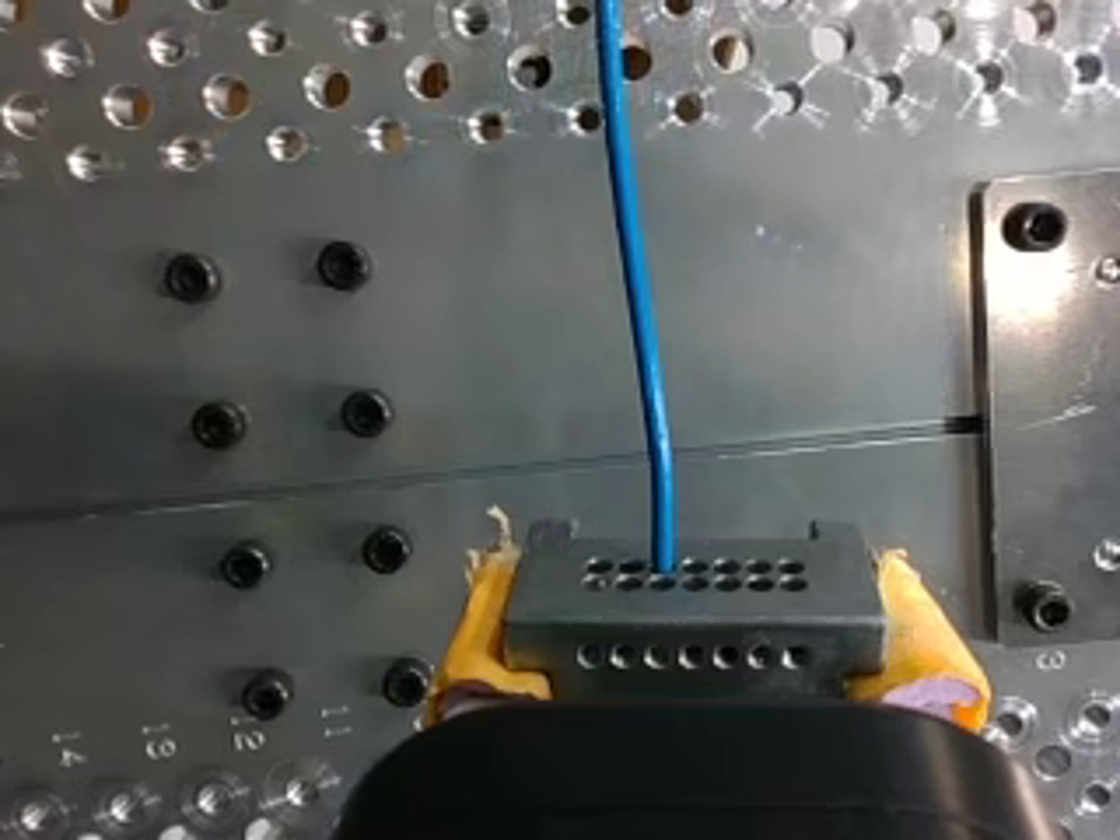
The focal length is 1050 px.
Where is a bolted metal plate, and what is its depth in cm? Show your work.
Location: (1104, 404)
Edge pixels: (1100, 169), (1100, 638)
Apparent span = 638 − 169 = 469 px
Real span ≈ 10.0 cm
Distance = focal length × real span / apparent span = 1050 × 10.0 / 469 = 22.4 cm
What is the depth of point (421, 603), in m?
0.231
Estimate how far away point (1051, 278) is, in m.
0.216
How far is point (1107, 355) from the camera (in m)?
0.220
